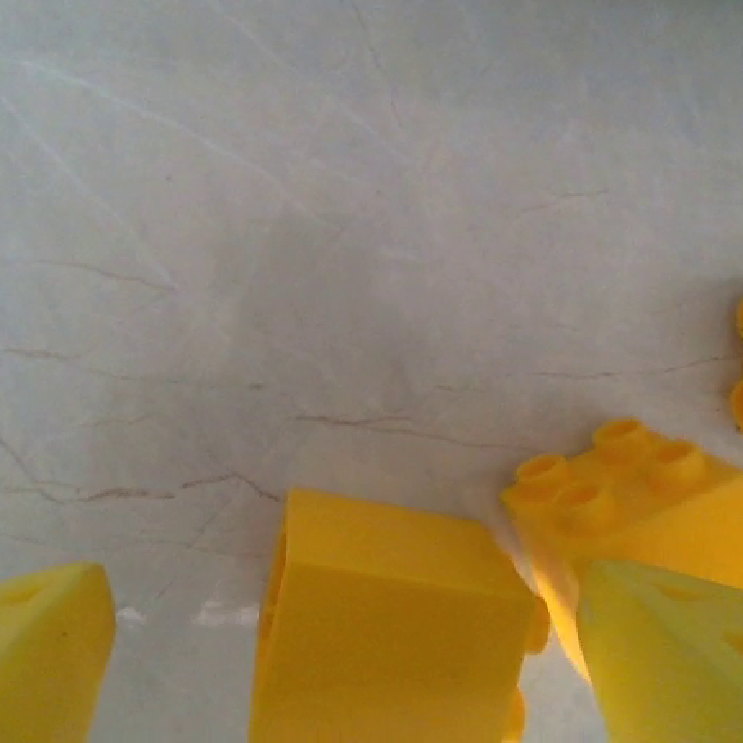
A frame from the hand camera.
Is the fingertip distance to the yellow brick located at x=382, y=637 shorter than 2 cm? yes
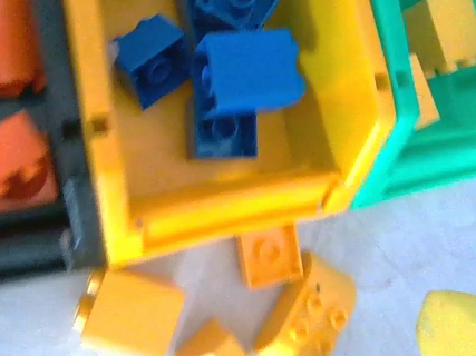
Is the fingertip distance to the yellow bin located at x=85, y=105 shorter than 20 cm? yes
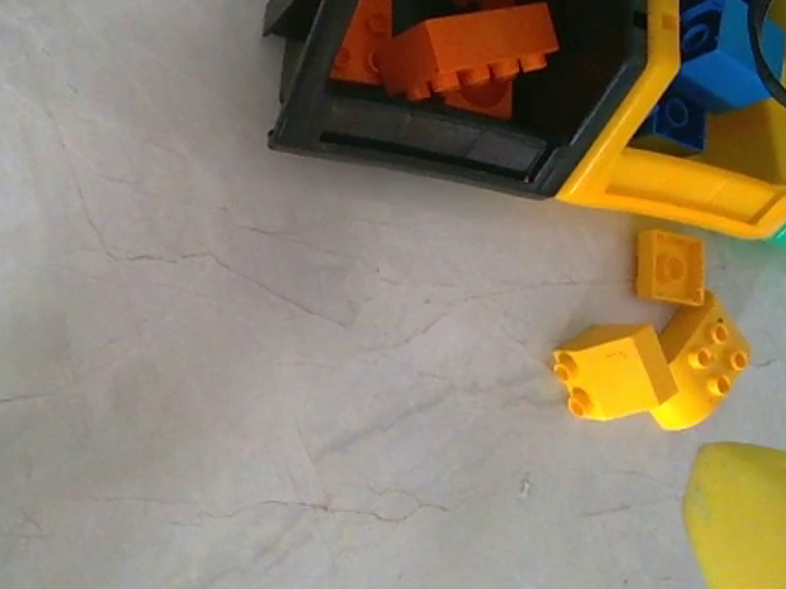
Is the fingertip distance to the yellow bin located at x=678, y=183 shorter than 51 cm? yes
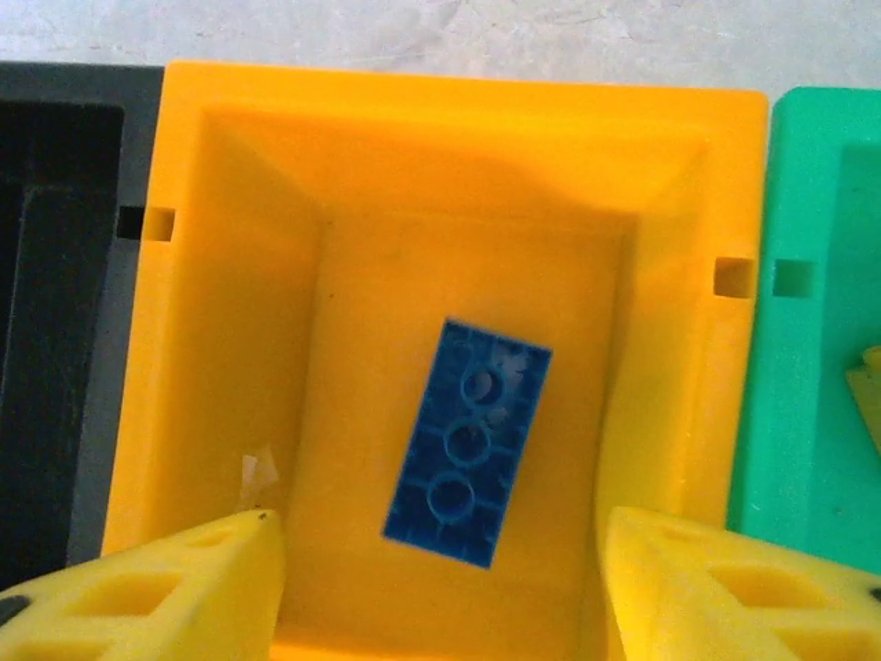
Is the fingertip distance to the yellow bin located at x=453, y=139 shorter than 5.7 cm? no
